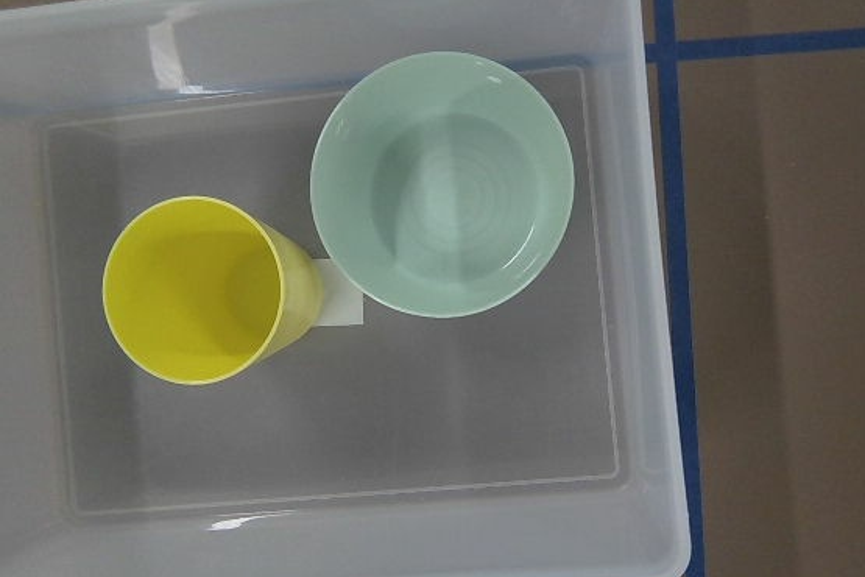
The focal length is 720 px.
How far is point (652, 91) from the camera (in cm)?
36.5
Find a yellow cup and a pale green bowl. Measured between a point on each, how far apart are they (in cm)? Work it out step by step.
Yellow cup: at (209, 292), depth ≈ 35.9 cm
Pale green bowl: at (444, 175), depth ≈ 36.7 cm
Gap across the image ≈ 13.0 cm
Depth gap = 36.7 - 35.9 = 0.8 cm
Distance = √(gap across the image² + depth gap²) = √(13.0² + 0.8²) = 13.0 cm
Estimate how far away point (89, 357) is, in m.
0.383
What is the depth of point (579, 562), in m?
0.286
